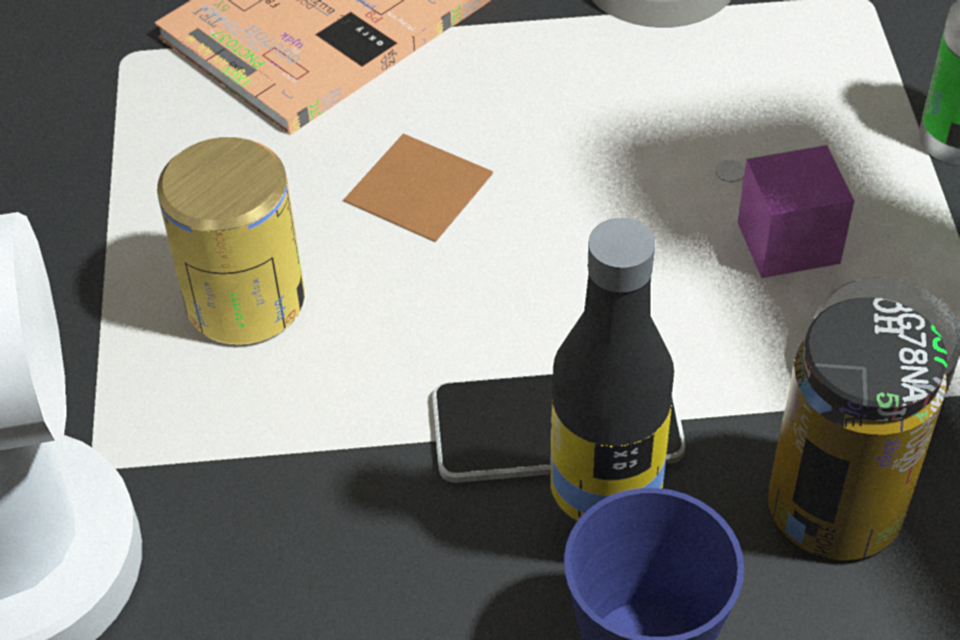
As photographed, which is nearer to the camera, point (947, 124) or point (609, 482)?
point (609, 482)

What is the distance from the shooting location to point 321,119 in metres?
1.13

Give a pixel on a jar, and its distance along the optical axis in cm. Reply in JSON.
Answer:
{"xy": [856, 427], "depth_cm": 80.8}

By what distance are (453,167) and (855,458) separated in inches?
14.95

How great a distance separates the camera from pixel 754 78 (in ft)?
3.77

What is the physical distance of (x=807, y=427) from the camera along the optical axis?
83.2 cm

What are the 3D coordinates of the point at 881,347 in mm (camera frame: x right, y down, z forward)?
(197, 14, 816)

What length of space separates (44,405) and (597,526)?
27.5cm

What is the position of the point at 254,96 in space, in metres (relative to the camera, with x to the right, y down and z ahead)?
(-0.153, -0.152, 1.129)

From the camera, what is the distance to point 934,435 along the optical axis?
95.5cm

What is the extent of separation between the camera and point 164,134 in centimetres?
112.6

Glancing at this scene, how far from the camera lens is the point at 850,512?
861mm

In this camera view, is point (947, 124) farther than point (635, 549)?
Yes

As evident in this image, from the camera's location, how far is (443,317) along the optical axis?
1019mm

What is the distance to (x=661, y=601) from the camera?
0.88 meters

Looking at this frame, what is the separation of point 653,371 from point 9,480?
0.31 meters

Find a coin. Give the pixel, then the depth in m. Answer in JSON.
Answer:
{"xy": [730, 171], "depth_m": 1.089}

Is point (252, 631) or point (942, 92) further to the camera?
point (942, 92)

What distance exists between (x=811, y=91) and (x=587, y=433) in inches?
16.76
